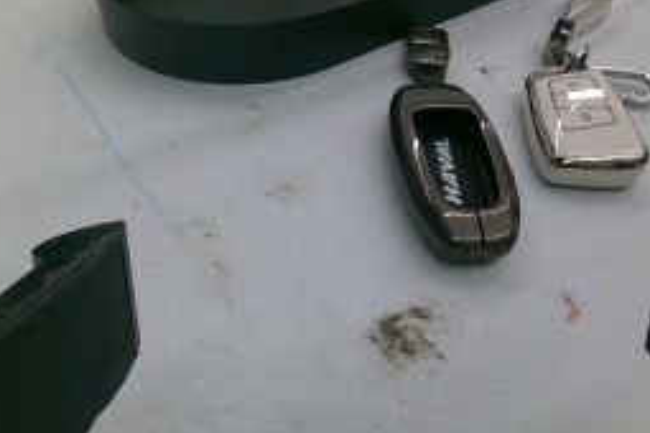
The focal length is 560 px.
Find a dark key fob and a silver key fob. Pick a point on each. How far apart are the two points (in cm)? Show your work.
Dark key fob: pixel (449, 156), depth ≈ 20.3 cm
Silver key fob: pixel (590, 151), depth ≈ 20.7 cm
Offset in the image plane ≈ 5.4 cm
Depth offset = 20.7 - 20.3 = 0.4 cm
Straight-line distance = √(offset in the image plane² + depth offset²) = √(5.4² + 0.4²) = 5.4 cm
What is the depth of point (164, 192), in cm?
20.6
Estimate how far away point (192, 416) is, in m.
0.148
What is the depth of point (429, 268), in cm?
18.6
